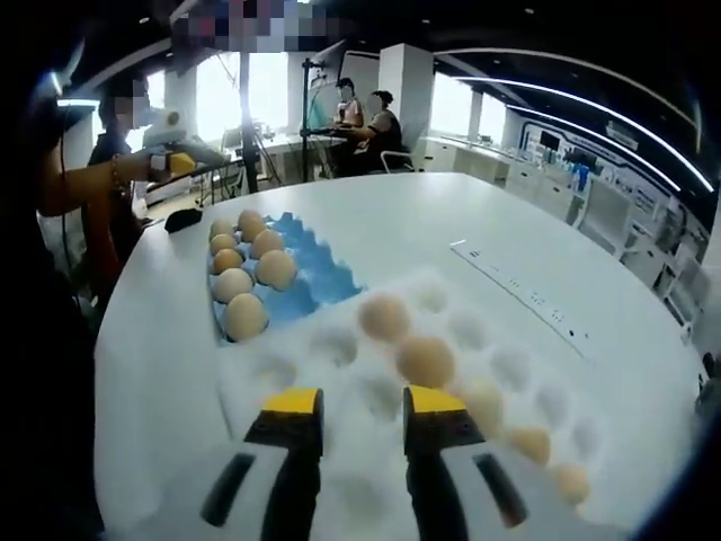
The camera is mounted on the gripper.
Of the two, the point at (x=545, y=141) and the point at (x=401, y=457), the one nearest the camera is the point at (x=401, y=457).
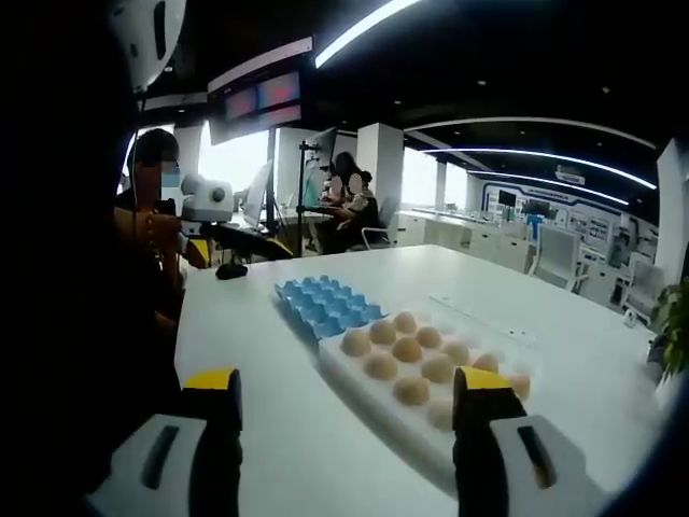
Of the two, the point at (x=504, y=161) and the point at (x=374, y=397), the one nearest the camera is the point at (x=374, y=397).
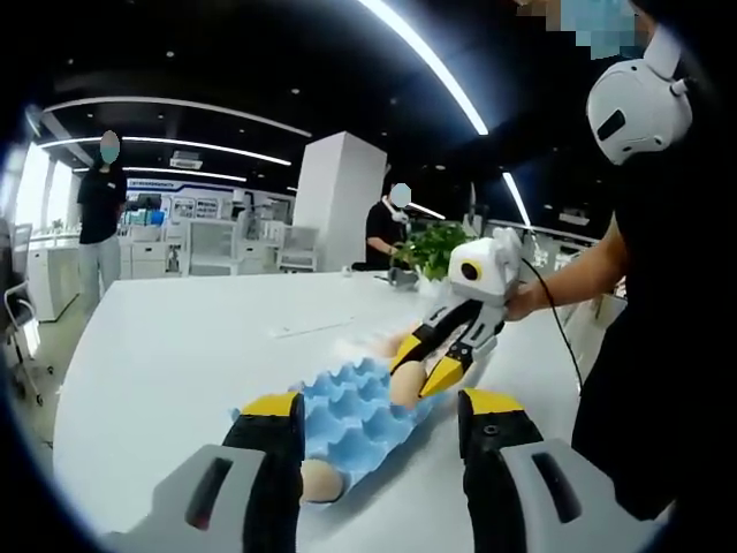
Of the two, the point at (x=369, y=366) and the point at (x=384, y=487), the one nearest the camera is the point at (x=384, y=487).
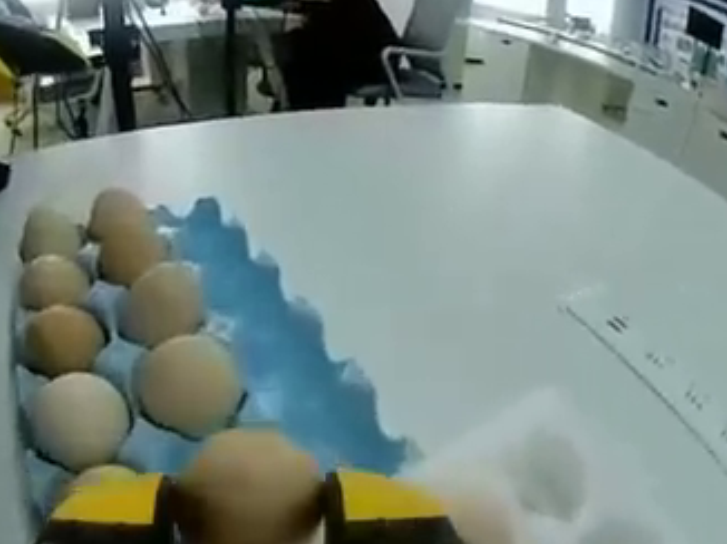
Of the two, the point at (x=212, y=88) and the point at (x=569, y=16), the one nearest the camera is the point at (x=212, y=88).
